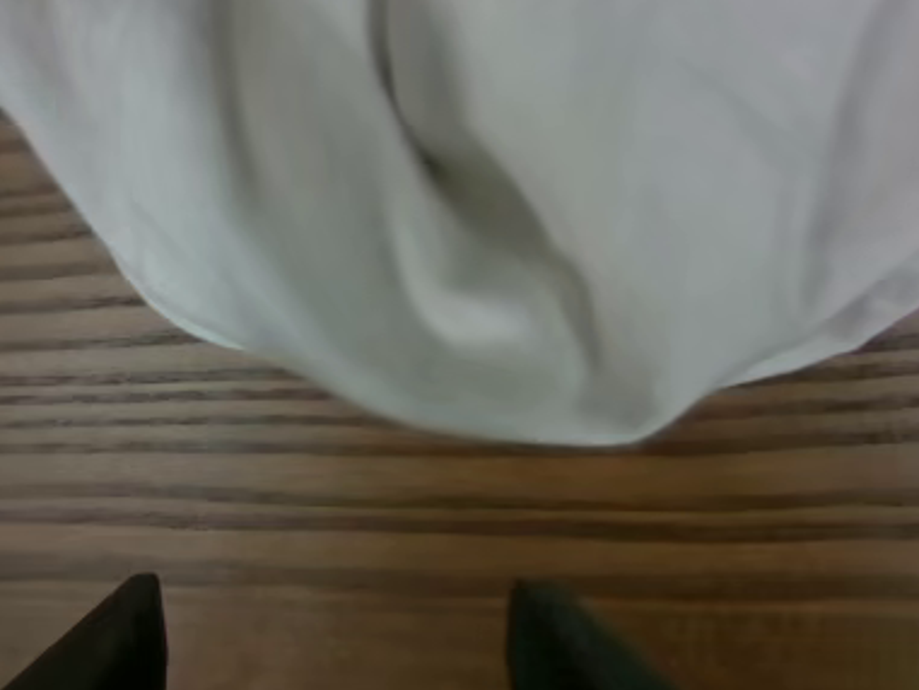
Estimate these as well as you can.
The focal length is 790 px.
Q: How much should the claw move across and up or down to aim at the white fabric seen at <541, 158>? No need to be exact.
A: right by 3 cm; up by 4 cm
Q: Looking at this photo, what's the depth of the white fabric seen at <541, 158>? No need to be exact.
A: 12 cm
